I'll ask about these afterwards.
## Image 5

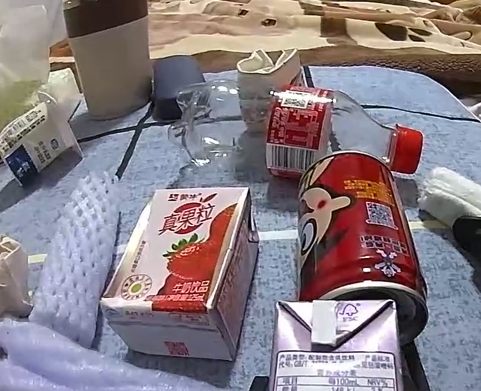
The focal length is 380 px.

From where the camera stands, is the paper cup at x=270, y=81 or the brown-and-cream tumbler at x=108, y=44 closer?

The paper cup

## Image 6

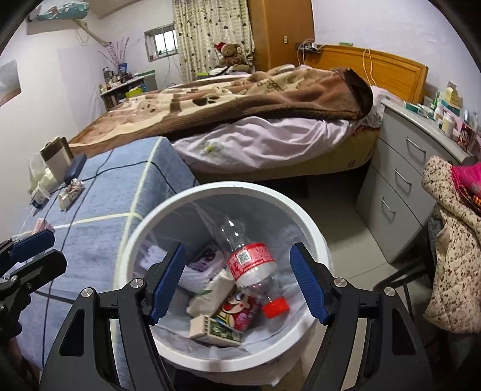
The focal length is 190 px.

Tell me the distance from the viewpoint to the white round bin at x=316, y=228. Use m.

About 0.193m

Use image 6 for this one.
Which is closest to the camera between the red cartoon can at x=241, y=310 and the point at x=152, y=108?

The red cartoon can at x=241, y=310

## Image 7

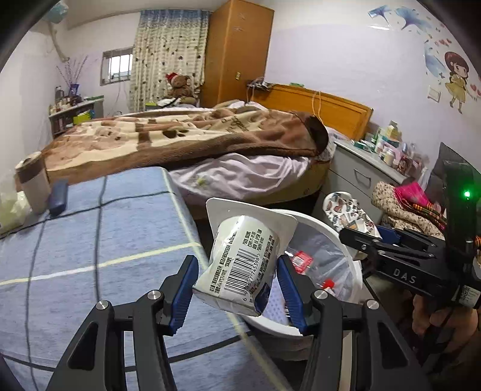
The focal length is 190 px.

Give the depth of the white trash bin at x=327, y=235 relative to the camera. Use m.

About 0.324m

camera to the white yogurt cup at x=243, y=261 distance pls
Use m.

About 0.101m

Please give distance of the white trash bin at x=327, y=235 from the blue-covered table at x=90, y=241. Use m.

About 0.429m

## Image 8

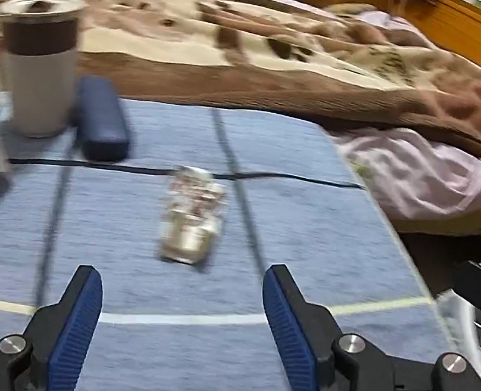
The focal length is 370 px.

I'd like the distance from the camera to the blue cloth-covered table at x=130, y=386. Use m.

About 0.182m

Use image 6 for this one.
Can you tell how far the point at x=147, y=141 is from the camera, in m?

About 0.443m

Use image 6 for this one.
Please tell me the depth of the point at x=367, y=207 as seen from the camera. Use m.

About 0.704m

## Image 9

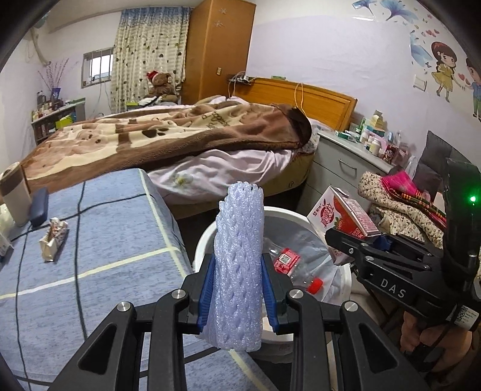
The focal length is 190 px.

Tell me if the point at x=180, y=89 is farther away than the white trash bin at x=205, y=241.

Yes

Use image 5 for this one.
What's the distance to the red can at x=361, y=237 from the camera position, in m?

About 0.130m

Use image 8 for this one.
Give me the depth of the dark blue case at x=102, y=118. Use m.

About 0.338m

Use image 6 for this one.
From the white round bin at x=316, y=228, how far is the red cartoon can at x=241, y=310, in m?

About 0.147m

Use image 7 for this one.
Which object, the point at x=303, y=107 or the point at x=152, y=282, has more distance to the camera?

The point at x=303, y=107

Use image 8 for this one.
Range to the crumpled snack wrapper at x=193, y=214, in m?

About 0.262m

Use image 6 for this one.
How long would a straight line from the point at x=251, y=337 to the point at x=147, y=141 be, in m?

About 0.497m

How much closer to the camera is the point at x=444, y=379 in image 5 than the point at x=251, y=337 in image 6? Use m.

0.086m

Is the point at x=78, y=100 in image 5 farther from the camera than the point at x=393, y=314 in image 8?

Yes

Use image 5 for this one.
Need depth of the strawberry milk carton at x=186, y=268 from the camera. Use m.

About 0.148m

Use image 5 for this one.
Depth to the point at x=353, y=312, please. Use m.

About 0.102m

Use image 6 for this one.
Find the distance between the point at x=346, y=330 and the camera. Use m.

About 0.044m

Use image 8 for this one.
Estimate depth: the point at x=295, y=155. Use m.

About 0.412m

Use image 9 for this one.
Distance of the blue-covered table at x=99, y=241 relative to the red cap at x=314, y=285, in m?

About 0.360m

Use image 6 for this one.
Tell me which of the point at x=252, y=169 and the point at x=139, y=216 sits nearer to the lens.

The point at x=139, y=216

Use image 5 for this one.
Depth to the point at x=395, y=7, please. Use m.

About 1.169m

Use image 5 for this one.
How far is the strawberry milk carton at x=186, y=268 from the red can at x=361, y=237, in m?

About 0.068m

